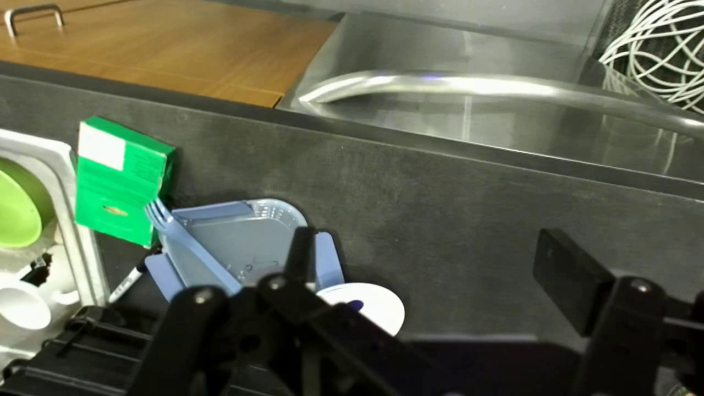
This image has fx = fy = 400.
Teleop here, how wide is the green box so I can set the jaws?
0.084m
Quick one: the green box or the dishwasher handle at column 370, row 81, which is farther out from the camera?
the dishwasher handle
